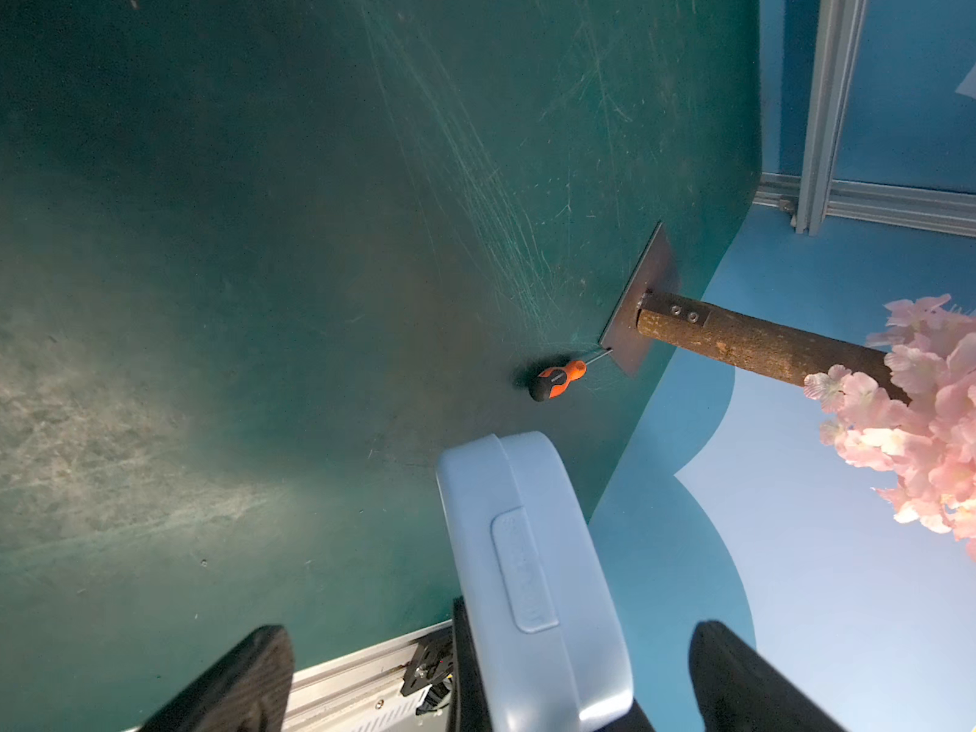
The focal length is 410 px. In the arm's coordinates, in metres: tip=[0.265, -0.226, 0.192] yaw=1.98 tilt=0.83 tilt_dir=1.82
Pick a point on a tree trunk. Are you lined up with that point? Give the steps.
Tree trunk: at (758, 345)
Spot straight below the gripper: (222, 358)
Error right in the picture ≈ 0.409 m
Error up in the picture ≈ -0.097 m (as if seen from straight overhead; perspective puts the point's pixel above the landing spot)
Picture right, in the arm's axes = (cos(yaw), sin(yaw)) = (cos(1.98), sin(1.98)) = (-0.398, 0.917)
Picture up, in the arm's axes = (-sin(yaw), cos(yaw)) = (-0.917, -0.398)
Move = error right · picture right + error up · picture up = 0.409 · (-0.398, 0.917) + (-0.097) · (-0.917, -0.398) = (-0.074, 0.414) m
Target = tip + move = (0.265, -0.226) + (-0.074, 0.414) = (0.191, 0.188) m
Distance to move = √((-0.074)² + 0.414²) = 0.421 m
Lined up (within 0.02 m)? 0.421 ≥ 0.02, so no
